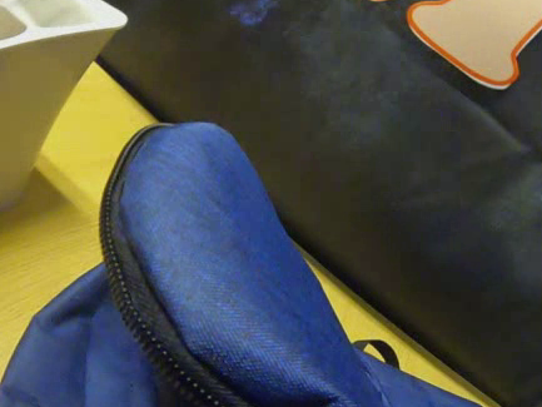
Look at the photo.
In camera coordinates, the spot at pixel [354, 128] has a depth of 49.4 cm.
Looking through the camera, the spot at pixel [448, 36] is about 40.7 cm away.
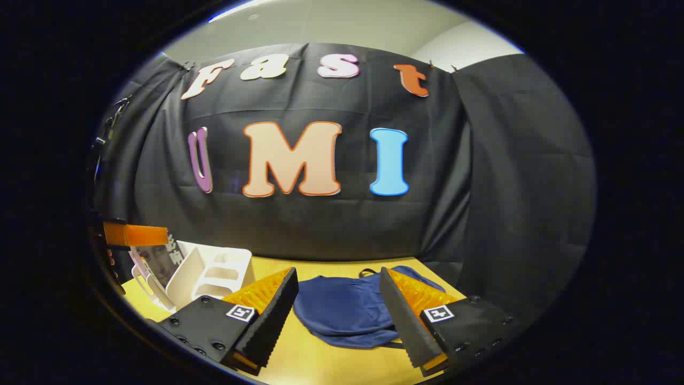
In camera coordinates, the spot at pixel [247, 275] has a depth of 28.0 cm.
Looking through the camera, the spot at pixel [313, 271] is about 61.9 cm away.
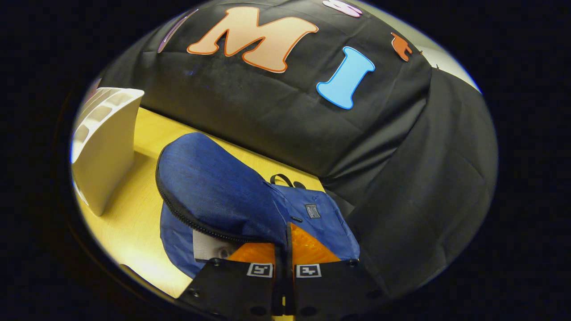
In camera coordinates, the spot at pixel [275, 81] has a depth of 40.6 cm.
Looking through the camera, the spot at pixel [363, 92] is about 44.5 cm away.
